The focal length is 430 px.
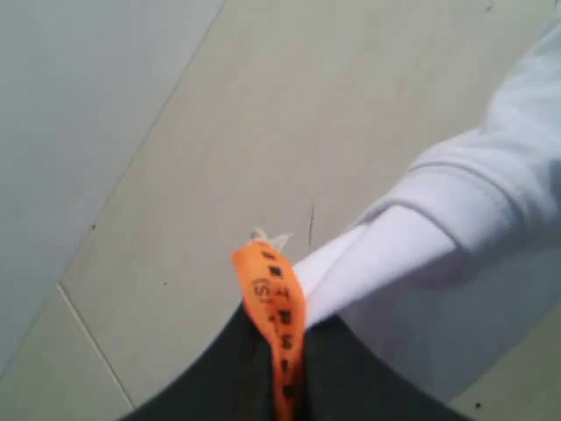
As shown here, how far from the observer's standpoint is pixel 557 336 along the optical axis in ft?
1.192

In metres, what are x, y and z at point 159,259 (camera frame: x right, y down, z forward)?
(-0.178, 0.101, 0.644)

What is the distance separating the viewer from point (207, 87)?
665mm

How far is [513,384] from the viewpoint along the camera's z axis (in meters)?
0.372

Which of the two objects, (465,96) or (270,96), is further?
(270,96)

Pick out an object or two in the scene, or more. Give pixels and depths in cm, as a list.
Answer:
- orange neck tag (273, 303): 9.5 cm

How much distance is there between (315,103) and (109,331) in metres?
0.463

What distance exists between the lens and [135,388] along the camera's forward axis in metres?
0.616

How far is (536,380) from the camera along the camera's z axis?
364 millimetres

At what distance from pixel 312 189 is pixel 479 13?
258 millimetres

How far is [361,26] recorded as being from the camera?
534 millimetres

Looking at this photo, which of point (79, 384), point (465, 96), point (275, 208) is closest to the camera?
point (465, 96)

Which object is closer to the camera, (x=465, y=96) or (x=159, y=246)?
(x=465, y=96)

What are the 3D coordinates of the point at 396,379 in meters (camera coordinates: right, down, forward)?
(0.019, 0.030, 0.069)

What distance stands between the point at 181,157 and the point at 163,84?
12.2 centimetres

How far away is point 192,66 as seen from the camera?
69.4 cm

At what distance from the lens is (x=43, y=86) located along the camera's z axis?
0.560m

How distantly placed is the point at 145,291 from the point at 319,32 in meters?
0.445
